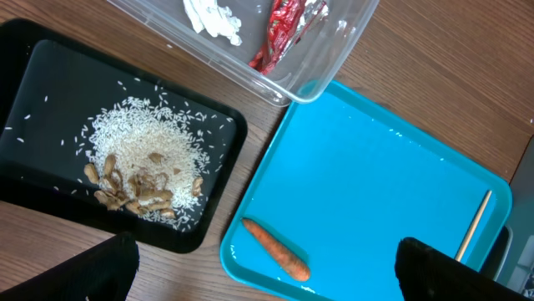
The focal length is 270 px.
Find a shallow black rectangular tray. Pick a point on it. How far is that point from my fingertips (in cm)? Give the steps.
Where the fingertips would meet: pixel (265, 247), depth ≈ 9.5 cm
Shallow black rectangular tray: pixel (52, 68), depth ≈ 31.1 cm
Ahead = object depth - fingertip depth = 31.1 - 9.5 = 21.6 cm
Right of the fingertips ≈ -24.9 cm
Down from the fingertips ≈ -13.0 cm
Distance = sqrt(ahead^2 + right^2 + down^2) = sqrt(21.6^2 + (-24.9)^2 + (-13.0)^2) = 35.4 cm
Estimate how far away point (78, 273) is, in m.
0.066
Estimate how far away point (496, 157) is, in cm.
44.5
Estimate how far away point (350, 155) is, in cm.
39.4
